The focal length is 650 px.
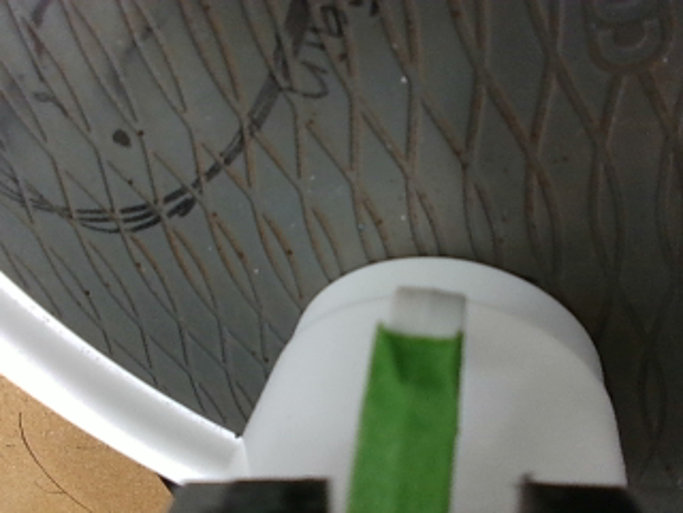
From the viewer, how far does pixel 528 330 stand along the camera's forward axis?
0.110 m

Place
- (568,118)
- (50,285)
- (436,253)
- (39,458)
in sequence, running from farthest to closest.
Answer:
1. (39,458)
2. (50,285)
3. (436,253)
4. (568,118)

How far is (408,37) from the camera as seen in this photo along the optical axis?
0.095 m

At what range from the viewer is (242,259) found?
13.0cm

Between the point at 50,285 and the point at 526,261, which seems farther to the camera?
the point at 50,285

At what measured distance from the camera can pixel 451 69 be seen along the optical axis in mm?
97

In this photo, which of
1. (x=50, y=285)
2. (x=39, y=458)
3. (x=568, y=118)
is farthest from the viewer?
(x=39, y=458)

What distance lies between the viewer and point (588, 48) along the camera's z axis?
0.090 m

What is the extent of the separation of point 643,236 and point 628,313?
0.017m

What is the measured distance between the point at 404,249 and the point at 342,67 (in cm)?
3.6

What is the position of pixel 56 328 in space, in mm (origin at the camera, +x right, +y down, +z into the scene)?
(-69, 17, 153)

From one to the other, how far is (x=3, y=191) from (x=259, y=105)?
60mm

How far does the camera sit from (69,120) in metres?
0.117

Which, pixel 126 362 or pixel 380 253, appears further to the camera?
pixel 126 362

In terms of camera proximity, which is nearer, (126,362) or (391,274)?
(391,274)

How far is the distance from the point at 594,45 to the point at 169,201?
79mm

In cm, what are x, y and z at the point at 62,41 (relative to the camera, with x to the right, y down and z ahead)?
(-4.8, -3.5, 10.8)

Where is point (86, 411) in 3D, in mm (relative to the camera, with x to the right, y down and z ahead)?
(-63, 37, 156)

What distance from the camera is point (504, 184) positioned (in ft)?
0.350

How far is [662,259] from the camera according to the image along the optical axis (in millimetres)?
109

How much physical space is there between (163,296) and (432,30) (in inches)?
3.22

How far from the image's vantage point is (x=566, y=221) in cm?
10.8

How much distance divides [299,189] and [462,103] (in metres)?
0.033
